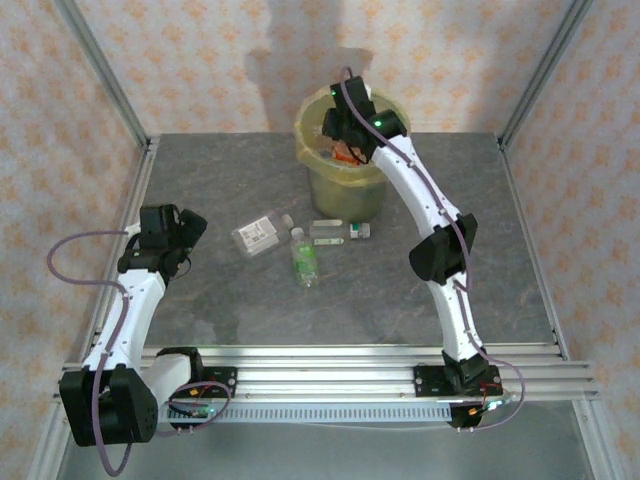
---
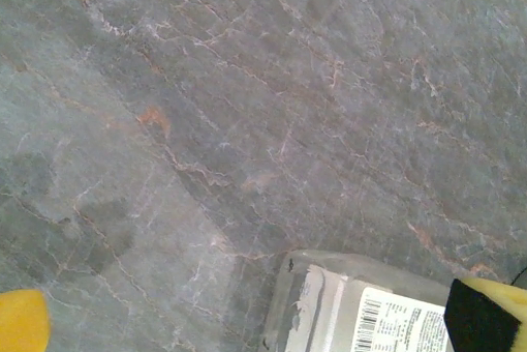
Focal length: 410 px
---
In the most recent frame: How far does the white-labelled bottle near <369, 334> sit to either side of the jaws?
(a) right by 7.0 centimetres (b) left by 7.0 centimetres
(a)
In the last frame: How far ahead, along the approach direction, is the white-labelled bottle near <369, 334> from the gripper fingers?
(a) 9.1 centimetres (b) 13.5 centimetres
(a)
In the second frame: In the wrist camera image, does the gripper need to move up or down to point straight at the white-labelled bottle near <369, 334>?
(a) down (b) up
(a)
